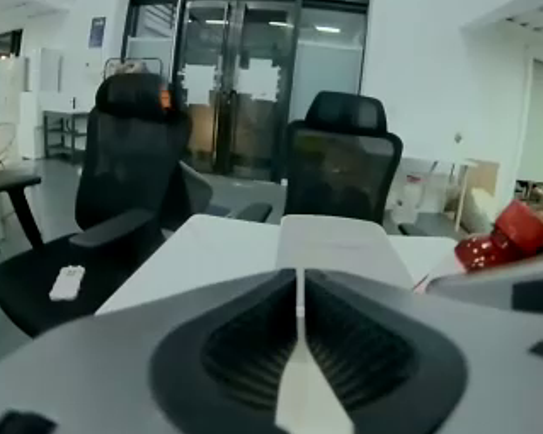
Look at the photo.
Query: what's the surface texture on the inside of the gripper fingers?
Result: ridged, with fine parallel ribs
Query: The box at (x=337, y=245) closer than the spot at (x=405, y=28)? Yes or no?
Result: Yes.
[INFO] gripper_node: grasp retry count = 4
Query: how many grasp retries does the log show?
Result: The log shows 4 grasp retries.
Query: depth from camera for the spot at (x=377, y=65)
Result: 2.45 metres from the camera.
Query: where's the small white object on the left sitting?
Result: It's on the seat of the black office chair on the left.
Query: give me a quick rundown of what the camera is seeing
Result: It's an indoor office or lab space with white walls and dark-framed glass doors at the back. Two black office chairs stand around a white table, with a shiny red object off to the right. The gripper's dark ridged fingers fill the bottom of the view.
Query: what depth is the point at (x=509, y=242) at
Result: I'd estimate 0.11 metres.
